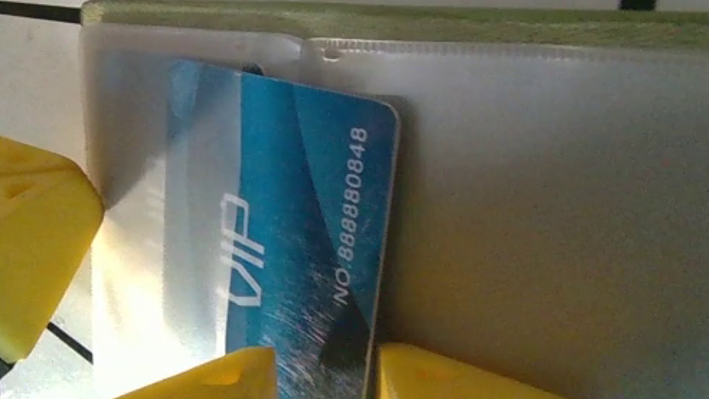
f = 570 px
<question>What's the left-right and up-down distance between where the gripper is pointing and the blue VIP card seen at <288, 162>? In cm, please. A rough figure will do. Answer in a sentence.</question>
<answer>Move the gripper 1 cm left and 3 cm up.</answer>
